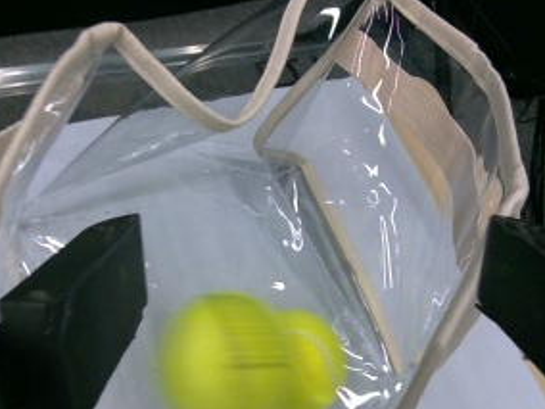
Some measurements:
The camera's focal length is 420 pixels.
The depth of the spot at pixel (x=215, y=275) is 321 millimeters.
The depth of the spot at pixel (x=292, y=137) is 376 millimeters.
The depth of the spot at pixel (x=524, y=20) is 1278 millimeters.
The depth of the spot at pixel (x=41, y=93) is 125 millimeters.
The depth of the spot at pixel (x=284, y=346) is 243 millimeters.
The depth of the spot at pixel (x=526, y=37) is 1308 millimeters.
